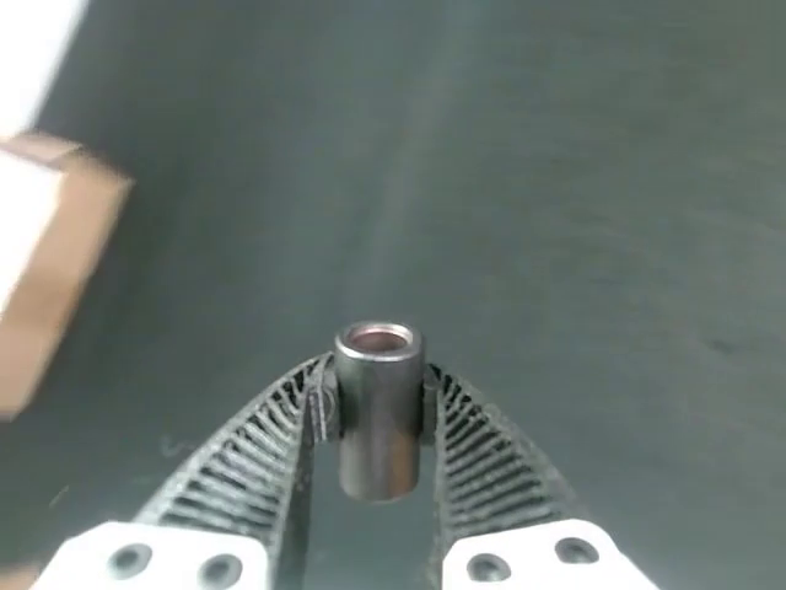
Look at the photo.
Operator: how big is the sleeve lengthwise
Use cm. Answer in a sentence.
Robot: The overall length of the sleeve works out to 4.0 cm.
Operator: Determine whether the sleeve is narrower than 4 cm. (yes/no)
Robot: yes
